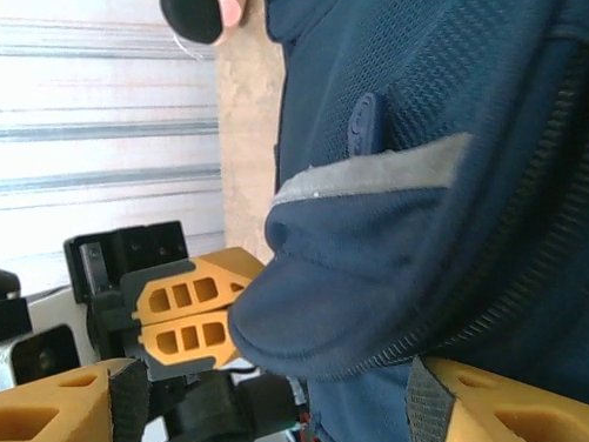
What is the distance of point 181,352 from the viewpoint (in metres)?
0.194

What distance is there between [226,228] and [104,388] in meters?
0.654

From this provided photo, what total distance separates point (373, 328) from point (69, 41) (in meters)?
0.691

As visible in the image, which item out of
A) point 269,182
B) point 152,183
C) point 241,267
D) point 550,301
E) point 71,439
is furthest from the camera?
point 152,183

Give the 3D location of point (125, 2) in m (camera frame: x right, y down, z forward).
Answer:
(-0.247, -0.319, 0.653)

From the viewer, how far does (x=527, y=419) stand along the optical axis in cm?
7.3

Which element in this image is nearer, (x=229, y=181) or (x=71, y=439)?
(x=71, y=439)

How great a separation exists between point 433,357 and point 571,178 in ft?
0.134

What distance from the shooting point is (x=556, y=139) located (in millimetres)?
73

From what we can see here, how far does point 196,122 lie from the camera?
736 millimetres

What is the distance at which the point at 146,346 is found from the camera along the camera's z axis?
197 mm

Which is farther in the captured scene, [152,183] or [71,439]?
[152,183]

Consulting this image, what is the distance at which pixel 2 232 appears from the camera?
2.121 ft

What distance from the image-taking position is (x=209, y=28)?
50.5 cm

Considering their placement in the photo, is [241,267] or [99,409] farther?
[241,267]

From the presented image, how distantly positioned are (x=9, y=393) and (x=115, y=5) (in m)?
0.702

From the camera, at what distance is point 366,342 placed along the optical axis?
0.097 m

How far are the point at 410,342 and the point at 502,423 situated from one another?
2.6 centimetres

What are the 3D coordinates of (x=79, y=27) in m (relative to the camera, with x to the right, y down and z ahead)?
(-0.306, -0.275, 0.634)

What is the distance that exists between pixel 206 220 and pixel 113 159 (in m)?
0.180

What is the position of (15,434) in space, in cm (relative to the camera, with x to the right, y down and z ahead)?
(-4.5, 3.4, 7.2)

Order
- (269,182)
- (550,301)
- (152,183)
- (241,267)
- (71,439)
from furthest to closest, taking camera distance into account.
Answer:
1. (152,183)
2. (269,182)
3. (241,267)
4. (550,301)
5. (71,439)

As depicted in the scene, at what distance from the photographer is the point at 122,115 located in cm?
68.4
